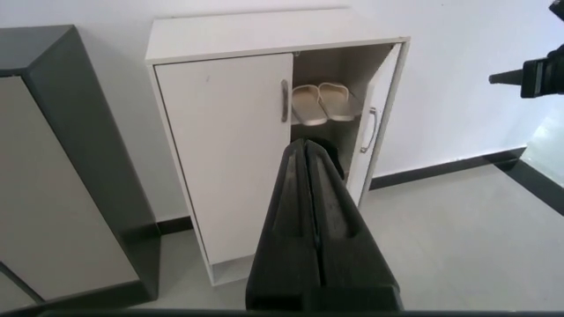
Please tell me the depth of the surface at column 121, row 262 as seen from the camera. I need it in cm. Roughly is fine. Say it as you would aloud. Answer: seventy-four centimetres
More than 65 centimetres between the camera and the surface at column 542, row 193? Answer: yes
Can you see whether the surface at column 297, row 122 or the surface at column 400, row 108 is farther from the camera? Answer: the surface at column 400, row 108
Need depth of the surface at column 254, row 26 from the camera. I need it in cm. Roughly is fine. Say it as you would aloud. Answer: sixty centimetres
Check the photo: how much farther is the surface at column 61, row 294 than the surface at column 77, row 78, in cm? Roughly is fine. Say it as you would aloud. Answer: seventeen centimetres
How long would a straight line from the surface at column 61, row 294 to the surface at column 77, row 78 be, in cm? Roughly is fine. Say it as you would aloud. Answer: fifty-seven centimetres
